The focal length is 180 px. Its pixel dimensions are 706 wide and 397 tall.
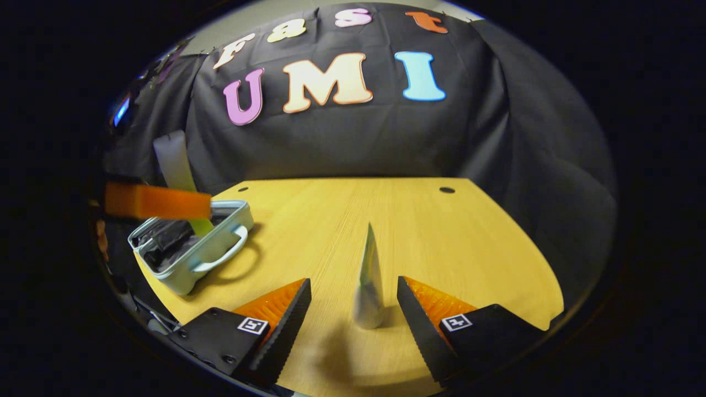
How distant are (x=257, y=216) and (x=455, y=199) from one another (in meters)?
0.598

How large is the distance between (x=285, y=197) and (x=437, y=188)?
532 millimetres

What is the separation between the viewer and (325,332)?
0.163m

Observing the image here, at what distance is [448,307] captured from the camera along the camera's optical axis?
86 millimetres

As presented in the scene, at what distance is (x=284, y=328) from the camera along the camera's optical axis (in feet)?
0.240

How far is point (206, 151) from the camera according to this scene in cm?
69.6

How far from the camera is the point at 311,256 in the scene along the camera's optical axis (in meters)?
0.310

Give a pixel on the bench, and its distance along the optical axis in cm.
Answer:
(468, 248), 28.1 cm

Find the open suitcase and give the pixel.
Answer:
[190, 243]

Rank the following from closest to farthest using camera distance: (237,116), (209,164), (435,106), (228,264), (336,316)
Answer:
(336,316) → (228,264) → (435,106) → (237,116) → (209,164)

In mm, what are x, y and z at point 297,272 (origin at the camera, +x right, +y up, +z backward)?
(-95, -134, -272)

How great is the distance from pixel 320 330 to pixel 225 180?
3.209 feet

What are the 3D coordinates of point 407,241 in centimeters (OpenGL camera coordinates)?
(10.8, -8.6, -32.7)

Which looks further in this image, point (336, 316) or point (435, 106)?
point (435, 106)

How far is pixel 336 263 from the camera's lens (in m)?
0.289

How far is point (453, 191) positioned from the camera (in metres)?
0.538

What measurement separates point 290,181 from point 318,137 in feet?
0.818

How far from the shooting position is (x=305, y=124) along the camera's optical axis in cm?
63.5

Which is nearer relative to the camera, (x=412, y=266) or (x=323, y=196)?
(x=412, y=266)
